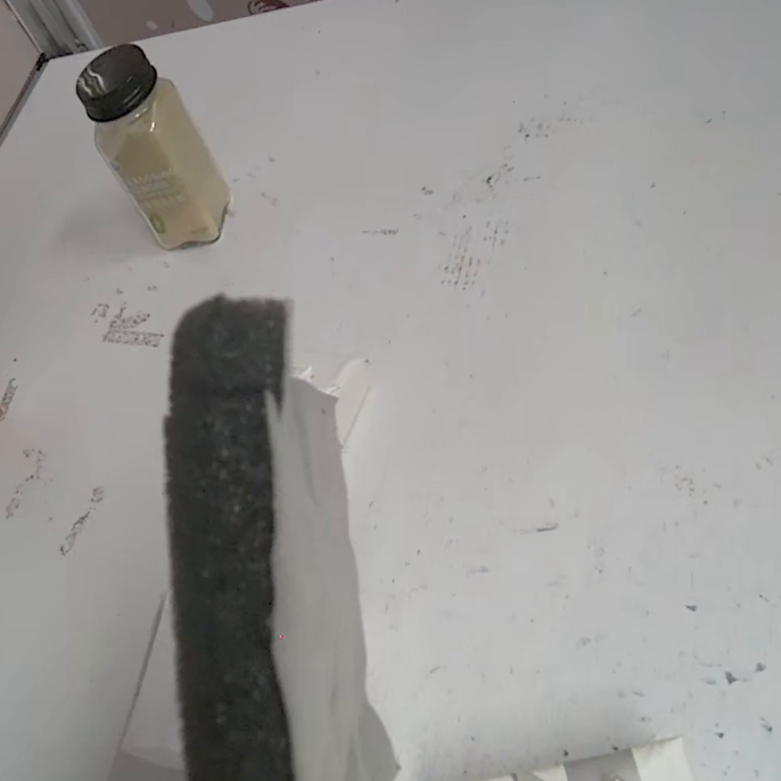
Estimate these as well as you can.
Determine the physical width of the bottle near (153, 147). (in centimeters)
5.2
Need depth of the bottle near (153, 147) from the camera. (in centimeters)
42.2
